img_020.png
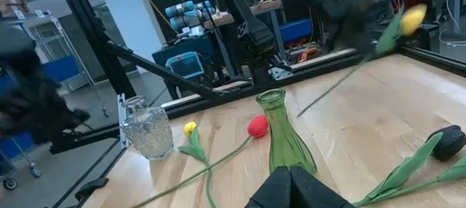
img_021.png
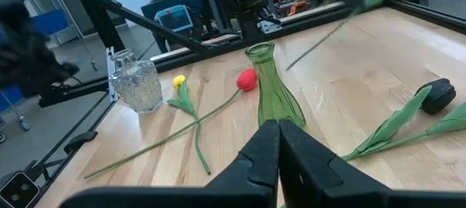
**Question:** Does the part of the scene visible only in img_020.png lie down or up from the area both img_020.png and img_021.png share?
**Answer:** up

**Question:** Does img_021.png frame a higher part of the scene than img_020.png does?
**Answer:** no

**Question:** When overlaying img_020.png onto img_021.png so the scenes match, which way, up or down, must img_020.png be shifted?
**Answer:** up

